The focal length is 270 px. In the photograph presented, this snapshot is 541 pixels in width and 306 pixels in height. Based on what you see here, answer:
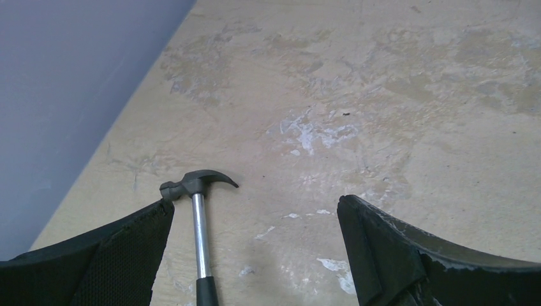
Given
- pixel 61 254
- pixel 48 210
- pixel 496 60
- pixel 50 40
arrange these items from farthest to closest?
pixel 48 210
pixel 50 40
pixel 496 60
pixel 61 254

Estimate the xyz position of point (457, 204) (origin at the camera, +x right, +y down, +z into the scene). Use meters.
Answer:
(0.119, 0.032, 0.177)

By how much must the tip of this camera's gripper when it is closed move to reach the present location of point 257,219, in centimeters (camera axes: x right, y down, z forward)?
(-0.5, 2.4, 6.3)

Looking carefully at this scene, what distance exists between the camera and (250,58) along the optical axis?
0.295 meters

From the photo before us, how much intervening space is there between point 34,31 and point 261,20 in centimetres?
22.7

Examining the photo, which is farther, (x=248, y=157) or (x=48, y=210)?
(x=48, y=210)

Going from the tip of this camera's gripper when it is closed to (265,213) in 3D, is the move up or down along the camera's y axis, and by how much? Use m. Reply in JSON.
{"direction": "down", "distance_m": 0.020}

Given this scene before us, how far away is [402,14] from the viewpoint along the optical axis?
263mm

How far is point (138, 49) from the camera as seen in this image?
35.7 centimetres

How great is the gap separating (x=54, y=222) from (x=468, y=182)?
1.185ft

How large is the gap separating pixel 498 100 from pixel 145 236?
0.247m

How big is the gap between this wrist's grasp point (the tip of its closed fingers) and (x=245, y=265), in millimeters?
75

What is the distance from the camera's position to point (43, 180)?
0.291m

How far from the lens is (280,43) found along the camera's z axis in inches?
11.53

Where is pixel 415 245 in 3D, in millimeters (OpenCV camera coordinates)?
(43, 27, 82)

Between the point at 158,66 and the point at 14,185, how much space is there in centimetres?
19.2

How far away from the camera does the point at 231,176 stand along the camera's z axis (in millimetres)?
235

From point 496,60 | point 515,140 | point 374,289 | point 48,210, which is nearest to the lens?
point 374,289

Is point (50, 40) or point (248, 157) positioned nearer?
point (248, 157)

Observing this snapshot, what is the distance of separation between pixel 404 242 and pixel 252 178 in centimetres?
15.4

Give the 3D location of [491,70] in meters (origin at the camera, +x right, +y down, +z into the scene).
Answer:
(0.170, -0.067, 0.212)

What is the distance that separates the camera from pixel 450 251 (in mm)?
75

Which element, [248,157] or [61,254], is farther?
[248,157]

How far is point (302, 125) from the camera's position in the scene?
23.8 centimetres

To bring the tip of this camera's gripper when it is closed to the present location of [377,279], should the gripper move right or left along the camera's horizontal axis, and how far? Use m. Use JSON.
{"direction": "right", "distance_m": 0.048}

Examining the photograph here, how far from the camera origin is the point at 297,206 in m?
0.207
